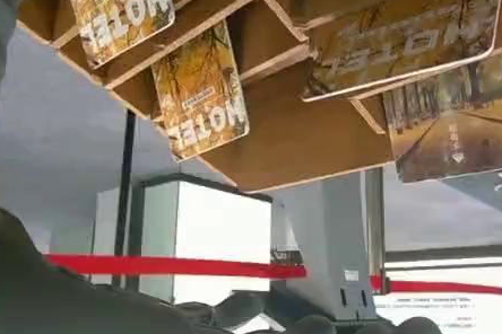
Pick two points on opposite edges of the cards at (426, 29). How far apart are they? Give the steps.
Real span ≈ 5.3 cm
Opposite edges: (314, 66), (498, 7)
Span in the image = √((498 − 314)² + (66 − 7)²) = 193 px
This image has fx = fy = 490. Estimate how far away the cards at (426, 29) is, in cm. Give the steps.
Depth = focal length × real span / span in the image = 490 × 5.3 / 193 = 13.5 cm
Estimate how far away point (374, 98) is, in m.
0.20
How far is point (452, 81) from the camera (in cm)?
17.8
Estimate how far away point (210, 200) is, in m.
3.35
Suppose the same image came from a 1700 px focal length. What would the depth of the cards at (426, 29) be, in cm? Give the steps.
Depth = focal length × real span / span in the image = 1700 × 5.3 / 193 = 46.7 cm
